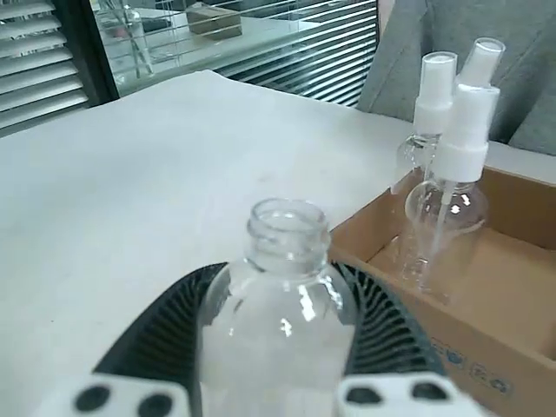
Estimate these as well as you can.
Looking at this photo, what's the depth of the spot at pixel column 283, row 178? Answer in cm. 41.6 cm
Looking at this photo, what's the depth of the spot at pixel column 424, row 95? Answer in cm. 22.2 cm
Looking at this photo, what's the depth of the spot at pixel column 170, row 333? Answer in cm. 9.2 cm
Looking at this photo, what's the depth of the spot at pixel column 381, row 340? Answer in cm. 9.1 cm
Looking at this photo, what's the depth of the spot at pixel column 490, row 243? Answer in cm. 30.4 cm
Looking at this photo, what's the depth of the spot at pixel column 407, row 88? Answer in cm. 49.9 cm
